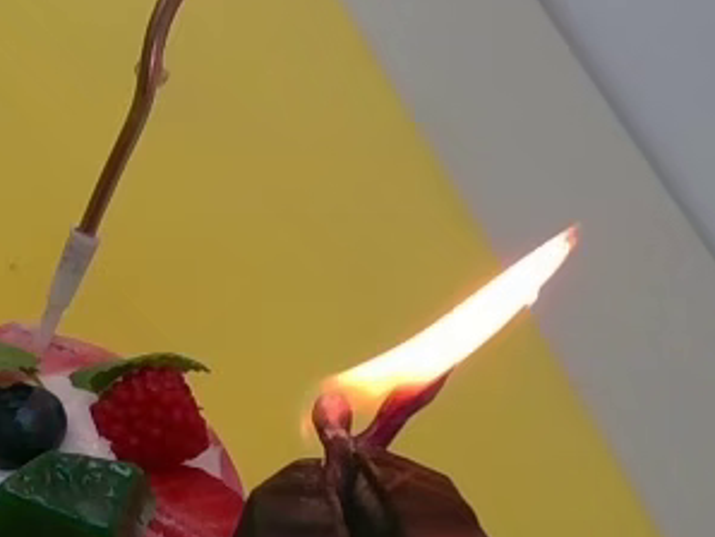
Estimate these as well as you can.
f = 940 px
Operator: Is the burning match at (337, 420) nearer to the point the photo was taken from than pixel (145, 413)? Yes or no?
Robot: yes
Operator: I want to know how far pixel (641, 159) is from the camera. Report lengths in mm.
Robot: 677
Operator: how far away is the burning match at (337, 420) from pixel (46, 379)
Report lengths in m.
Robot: 0.073
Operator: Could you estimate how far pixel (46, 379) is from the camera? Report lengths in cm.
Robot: 15.9
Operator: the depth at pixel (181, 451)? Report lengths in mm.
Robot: 157
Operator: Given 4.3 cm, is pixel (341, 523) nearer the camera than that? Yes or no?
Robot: no
